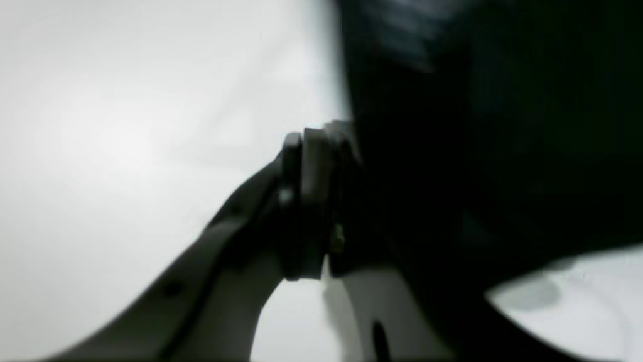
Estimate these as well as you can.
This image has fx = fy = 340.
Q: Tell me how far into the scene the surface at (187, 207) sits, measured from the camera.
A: 0.184 m
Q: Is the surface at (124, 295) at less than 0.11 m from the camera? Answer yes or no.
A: No
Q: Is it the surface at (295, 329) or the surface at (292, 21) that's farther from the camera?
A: The surface at (295, 329)
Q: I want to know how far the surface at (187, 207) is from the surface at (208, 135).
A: 0.044 m
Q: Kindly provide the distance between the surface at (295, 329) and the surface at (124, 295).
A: 0.117 m
